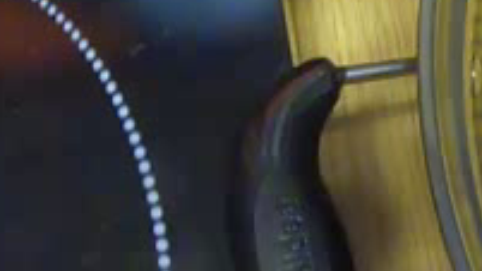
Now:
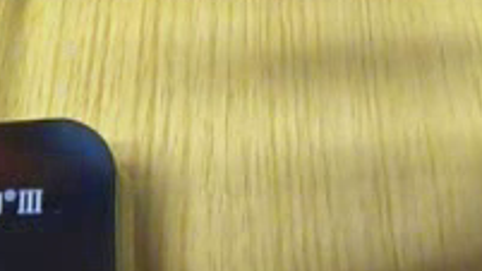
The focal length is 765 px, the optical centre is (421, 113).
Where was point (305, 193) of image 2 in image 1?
out of view
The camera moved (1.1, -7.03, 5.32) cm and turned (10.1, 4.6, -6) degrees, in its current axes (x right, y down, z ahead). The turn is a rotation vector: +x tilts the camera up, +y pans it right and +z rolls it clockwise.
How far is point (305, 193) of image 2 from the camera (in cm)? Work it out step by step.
Same point in image 1: out of view, so can't triangulate
Depth by eye ≈ 20.0 cm
